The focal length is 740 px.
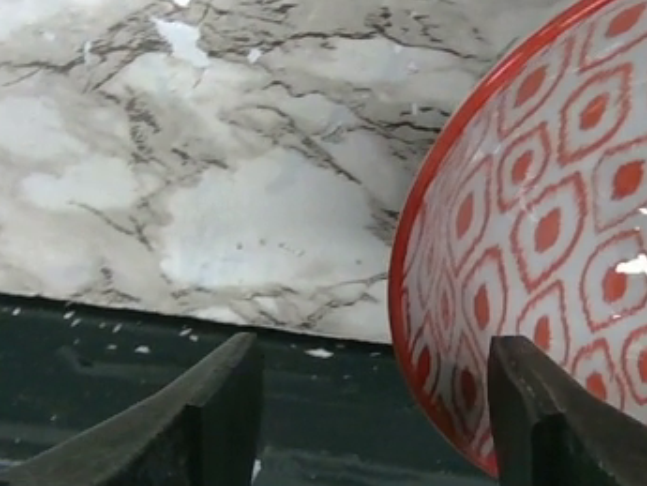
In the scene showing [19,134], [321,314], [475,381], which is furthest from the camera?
[321,314]

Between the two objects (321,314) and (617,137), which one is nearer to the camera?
(617,137)

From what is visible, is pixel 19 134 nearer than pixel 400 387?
Yes

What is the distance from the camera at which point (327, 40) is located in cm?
15.8

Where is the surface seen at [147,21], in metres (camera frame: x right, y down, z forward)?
(-0.036, -0.046, 0.159)

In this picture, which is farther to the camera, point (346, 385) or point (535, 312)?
point (346, 385)

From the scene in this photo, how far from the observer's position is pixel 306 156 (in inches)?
6.80

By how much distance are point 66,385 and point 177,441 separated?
132mm

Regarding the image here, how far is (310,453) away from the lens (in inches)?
8.76

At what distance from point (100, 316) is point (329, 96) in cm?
8.6

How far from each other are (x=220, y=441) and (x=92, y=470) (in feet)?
0.09

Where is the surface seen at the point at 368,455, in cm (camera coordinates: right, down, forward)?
(1.4, 6.4, 22.1)

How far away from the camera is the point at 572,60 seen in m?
0.14

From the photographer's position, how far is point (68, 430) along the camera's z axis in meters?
0.22

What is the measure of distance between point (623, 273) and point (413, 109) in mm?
63

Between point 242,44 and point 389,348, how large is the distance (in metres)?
0.09

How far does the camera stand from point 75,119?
0.17 meters

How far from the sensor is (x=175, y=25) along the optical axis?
0.16m

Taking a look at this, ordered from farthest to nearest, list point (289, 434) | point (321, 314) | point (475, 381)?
point (289, 434), point (321, 314), point (475, 381)

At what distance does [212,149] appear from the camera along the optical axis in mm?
173

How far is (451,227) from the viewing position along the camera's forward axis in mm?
147

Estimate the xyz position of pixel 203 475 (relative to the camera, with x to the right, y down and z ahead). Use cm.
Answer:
(-1.6, 3.1, 10.0)

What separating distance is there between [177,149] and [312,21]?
4.3 cm
